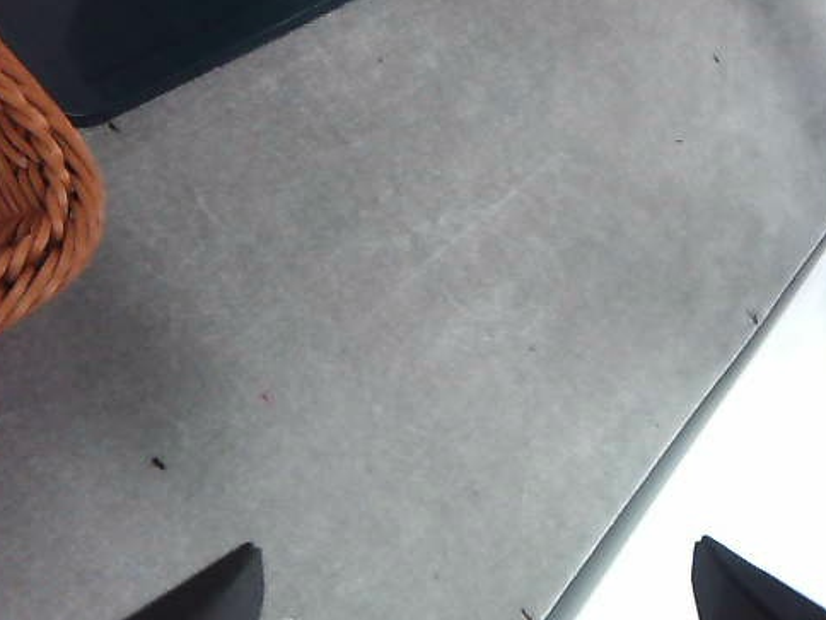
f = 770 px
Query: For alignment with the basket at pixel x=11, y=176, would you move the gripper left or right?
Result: Left
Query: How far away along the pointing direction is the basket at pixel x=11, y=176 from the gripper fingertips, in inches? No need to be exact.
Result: Approx. 5 in
